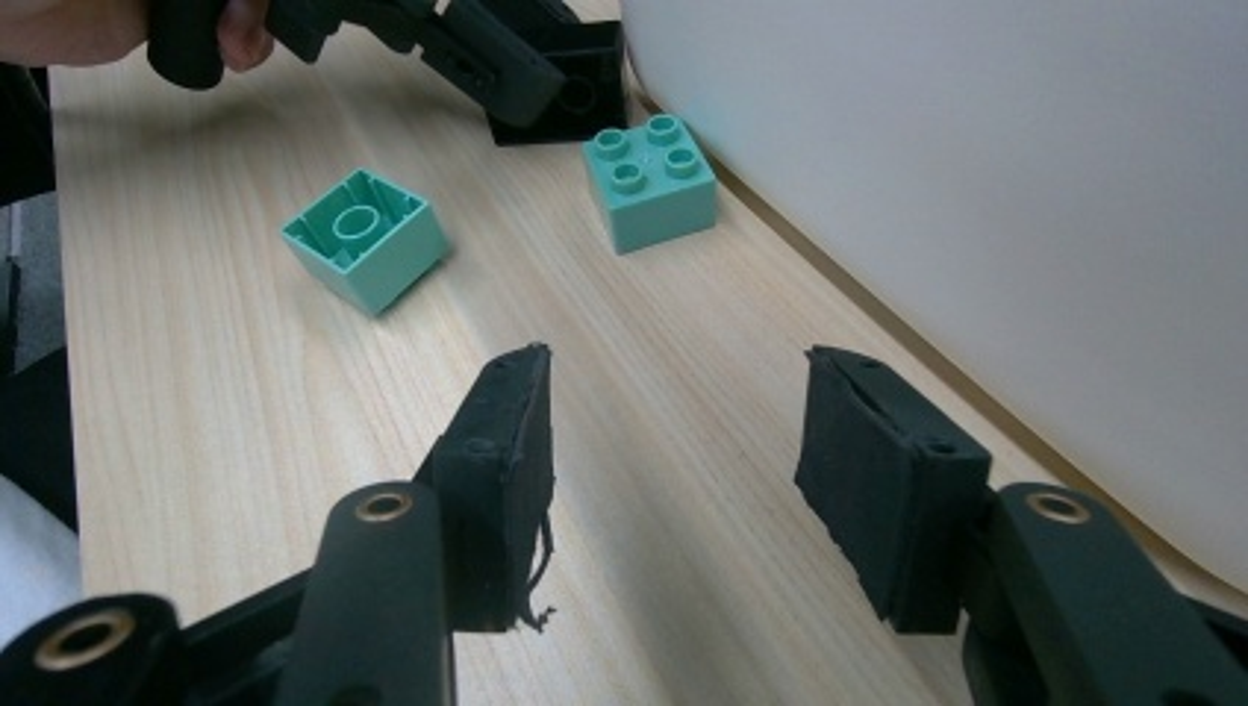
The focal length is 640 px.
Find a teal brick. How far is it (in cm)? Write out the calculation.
Position in the image: (651, 183)
Edge pixels: (595, 198), (708, 163)
Size in the image = √((708 - 595)² + (198 - 163)²) = 118 px
Real size ≈ 3.3 cm
Depth = focal length × real size / size in the image = 640 × 3.3 / 118 = 17.9 cm
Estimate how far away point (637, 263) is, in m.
0.188
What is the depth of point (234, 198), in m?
0.226
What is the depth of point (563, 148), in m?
0.222
